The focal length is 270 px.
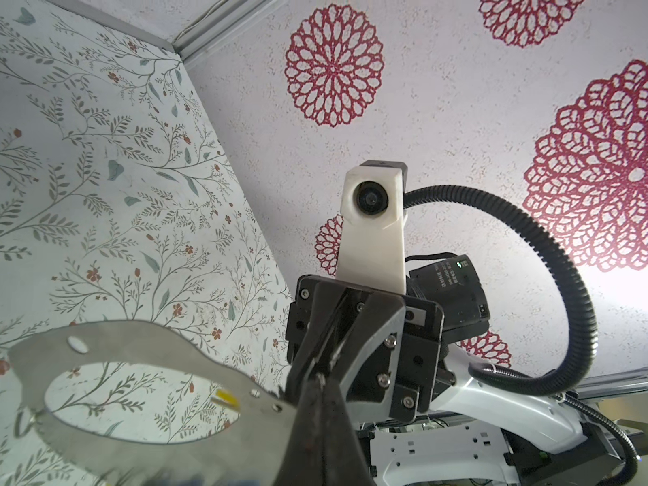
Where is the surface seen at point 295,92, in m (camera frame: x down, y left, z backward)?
(-0.310, 0.065, -0.597)

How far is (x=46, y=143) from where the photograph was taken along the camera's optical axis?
0.28 m

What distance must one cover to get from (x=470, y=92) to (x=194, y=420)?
0.69m

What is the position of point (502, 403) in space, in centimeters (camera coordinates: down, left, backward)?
(16.1, -19.1, -29.4)

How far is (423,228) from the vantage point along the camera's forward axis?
0.64 meters

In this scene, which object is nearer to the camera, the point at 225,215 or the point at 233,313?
the point at 233,313

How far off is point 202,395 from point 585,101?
2.614ft

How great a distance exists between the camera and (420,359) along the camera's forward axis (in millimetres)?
177

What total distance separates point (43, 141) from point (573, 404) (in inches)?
25.46

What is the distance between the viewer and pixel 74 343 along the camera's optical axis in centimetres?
25.0

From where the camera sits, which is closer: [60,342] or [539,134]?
[60,342]

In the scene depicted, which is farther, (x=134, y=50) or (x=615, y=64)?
(x=615, y=64)

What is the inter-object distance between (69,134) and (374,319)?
1.256ft

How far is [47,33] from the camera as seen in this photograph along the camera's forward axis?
31.3cm

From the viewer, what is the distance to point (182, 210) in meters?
0.43

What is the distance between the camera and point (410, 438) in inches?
17.06

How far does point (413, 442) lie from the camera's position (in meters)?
0.43
